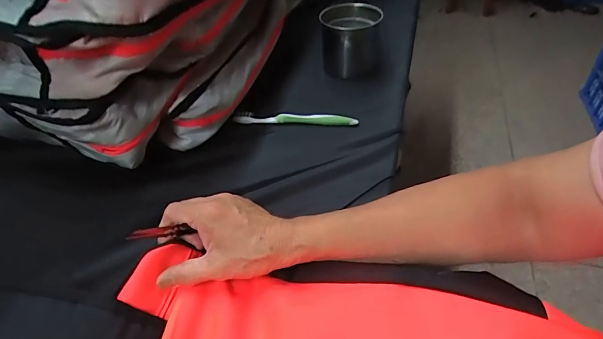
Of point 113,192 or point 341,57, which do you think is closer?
point 113,192

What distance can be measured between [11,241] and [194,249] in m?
0.230

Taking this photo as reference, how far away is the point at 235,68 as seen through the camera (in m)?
0.520

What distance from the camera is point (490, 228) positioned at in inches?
12.27

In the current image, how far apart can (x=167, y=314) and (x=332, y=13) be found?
527mm

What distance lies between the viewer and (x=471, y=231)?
1.038ft

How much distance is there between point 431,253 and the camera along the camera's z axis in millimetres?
328

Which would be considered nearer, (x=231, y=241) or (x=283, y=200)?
(x=231, y=241)

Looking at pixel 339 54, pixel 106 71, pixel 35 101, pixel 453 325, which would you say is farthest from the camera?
pixel 339 54

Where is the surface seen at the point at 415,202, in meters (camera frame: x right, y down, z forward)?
(0.103, 0.030, 0.333)

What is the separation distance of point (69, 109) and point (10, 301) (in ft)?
0.670

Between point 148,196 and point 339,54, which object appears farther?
point 339,54

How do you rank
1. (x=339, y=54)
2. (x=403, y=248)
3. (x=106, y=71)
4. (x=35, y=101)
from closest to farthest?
(x=403, y=248) → (x=106, y=71) → (x=35, y=101) → (x=339, y=54)

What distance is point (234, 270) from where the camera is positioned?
320mm

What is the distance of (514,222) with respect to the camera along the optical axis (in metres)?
0.305

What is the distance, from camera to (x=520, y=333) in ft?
0.947

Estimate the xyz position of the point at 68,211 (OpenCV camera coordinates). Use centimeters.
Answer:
(-28.5, 5.1, 44.8)

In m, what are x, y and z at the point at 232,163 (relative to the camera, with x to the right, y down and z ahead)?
(-0.096, -0.008, 0.514)

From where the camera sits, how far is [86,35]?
1.127ft

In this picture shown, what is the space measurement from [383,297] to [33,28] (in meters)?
0.408

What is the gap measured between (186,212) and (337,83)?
38.4 centimetres

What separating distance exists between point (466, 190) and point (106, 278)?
354mm

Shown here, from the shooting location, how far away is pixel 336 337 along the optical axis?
306 mm
